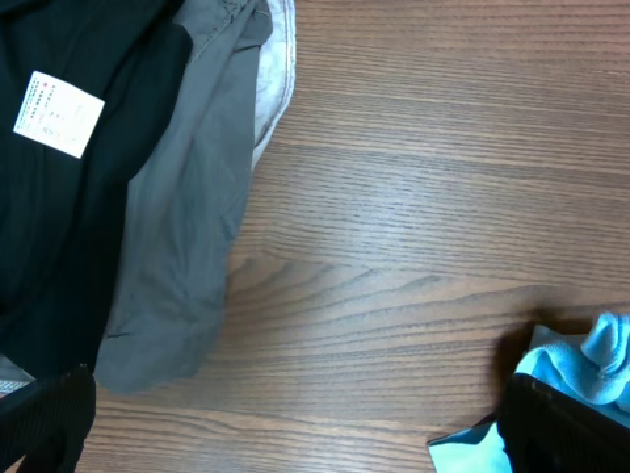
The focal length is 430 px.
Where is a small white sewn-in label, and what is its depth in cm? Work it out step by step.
Position in the image: (59, 112)
Edges: (46, 144), (70, 84)
Apparent size = sqrt((70 - 46)^2 + (144 - 84)^2) = 65 px
Actual size ≈ 2.7 cm
Depth = focal length * actual size / apparent size = 430 * 2.7 / 65 = 17.9 cm
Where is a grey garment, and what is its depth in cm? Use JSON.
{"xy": [188, 189], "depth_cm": 24.1}
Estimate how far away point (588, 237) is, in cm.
33.6
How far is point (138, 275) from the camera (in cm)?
23.3
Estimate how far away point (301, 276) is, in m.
0.33
